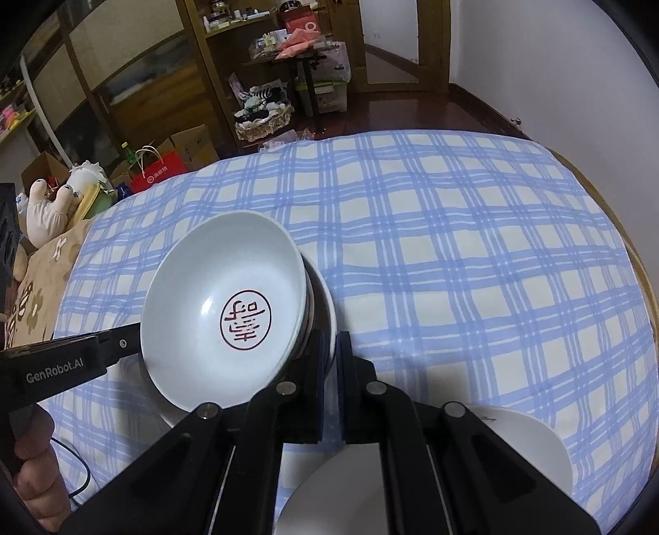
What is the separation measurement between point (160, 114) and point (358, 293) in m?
1.464

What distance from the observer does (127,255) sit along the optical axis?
27.4cm

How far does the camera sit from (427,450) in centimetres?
4.9

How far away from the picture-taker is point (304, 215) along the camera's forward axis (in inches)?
9.78

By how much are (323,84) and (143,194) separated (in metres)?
1.196

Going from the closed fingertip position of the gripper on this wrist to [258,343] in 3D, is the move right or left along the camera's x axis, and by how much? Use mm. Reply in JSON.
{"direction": "left", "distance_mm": 44}

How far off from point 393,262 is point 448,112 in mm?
1676

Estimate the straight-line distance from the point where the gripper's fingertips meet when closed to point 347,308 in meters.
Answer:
0.055

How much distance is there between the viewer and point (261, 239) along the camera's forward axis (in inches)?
5.94

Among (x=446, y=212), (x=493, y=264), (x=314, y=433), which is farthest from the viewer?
(x=446, y=212)

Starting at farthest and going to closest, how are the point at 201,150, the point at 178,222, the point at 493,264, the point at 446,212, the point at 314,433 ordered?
the point at 201,150
the point at 178,222
the point at 446,212
the point at 493,264
the point at 314,433

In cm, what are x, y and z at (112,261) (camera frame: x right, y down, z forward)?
(-32.1, -1.7, 27.5)

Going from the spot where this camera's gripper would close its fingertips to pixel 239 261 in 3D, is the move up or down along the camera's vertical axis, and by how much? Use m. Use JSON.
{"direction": "up", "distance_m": 0.044}

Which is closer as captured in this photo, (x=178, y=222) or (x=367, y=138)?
(x=178, y=222)

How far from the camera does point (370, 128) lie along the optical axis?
119.2cm

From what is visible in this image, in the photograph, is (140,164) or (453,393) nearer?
(453,393)

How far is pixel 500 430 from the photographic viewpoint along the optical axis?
0.322ft

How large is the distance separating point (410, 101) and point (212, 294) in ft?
5.980

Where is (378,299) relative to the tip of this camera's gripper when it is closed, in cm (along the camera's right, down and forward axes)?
(3.5, -1.7, 5.3)

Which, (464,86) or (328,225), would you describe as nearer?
(328,225)

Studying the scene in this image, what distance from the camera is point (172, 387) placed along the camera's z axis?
112 mm

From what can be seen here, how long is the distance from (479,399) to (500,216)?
0.174 metres

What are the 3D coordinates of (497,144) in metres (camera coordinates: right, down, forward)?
(0.241, -0.183, 0.270)

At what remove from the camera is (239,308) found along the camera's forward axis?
0.162 metres

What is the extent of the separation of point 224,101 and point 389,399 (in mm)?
1335

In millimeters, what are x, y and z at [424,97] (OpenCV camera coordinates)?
(702, -1284, 1442)

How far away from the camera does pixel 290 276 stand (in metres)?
0.149
